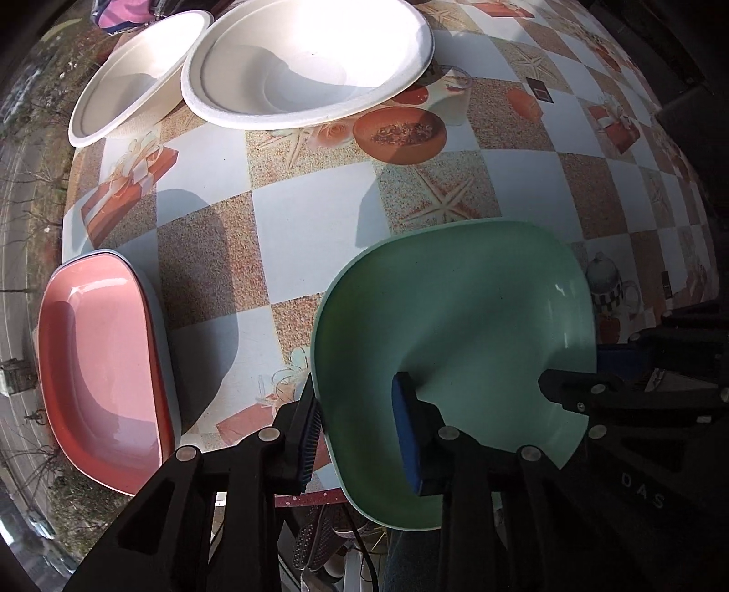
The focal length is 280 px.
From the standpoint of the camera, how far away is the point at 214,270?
14.2 centimetres

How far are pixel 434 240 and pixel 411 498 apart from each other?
0.383 feet

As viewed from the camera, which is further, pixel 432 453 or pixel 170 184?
pixel 170 184

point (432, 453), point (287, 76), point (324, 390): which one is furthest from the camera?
point (287, 76)

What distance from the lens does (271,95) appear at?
13.6 centimetres

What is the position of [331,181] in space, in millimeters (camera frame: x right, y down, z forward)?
(-14, -69, 141)

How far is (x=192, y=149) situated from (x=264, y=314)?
0.401ft

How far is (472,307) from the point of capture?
117 millimetres

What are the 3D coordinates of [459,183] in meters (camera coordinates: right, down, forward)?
(0.059, -0.073, 0.143)

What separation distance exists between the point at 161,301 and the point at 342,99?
16.6 centimetres

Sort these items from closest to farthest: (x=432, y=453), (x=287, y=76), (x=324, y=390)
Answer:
1. (x=432, y=453)
2. (x=324, y=390)
3. (x=287, y=76)

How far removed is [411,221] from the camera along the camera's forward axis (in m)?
0.143

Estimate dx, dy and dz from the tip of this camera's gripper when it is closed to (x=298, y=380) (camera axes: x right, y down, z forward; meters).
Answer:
(-0.031, 0.003, 0.014)

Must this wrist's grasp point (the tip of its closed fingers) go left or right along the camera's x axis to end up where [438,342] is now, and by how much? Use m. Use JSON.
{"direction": "right", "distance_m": 0.036}

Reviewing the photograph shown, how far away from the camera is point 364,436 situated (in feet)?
0.374

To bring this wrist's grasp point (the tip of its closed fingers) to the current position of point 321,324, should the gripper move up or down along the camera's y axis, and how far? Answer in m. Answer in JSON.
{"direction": "up", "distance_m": 0.029}

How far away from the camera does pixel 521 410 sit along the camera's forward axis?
0.394ft

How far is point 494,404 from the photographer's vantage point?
0.399 feet

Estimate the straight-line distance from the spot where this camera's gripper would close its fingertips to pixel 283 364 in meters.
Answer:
0.042

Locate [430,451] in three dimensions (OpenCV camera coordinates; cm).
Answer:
(2.0, 4.0, 6.9)

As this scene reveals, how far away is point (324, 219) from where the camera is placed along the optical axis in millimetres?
142

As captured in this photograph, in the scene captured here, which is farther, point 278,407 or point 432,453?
point 278,407

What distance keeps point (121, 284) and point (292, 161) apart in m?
0.132

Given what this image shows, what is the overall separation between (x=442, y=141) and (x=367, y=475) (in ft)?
0.603

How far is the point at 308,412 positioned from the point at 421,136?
6.18 inches

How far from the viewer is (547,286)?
11.3 centimetres

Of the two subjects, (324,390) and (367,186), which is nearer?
(324,390)
